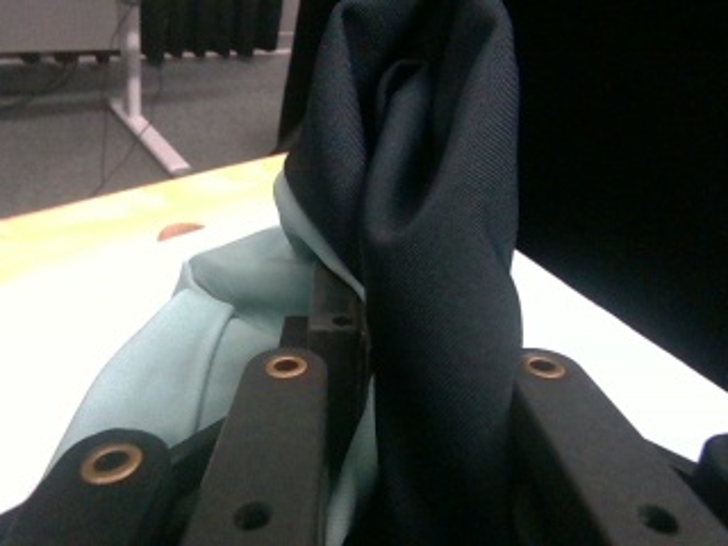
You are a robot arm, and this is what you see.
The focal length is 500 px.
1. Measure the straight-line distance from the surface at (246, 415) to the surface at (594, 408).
1.9 in
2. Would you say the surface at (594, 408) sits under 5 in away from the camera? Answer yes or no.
yes
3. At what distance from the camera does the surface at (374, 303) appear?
2.9 in
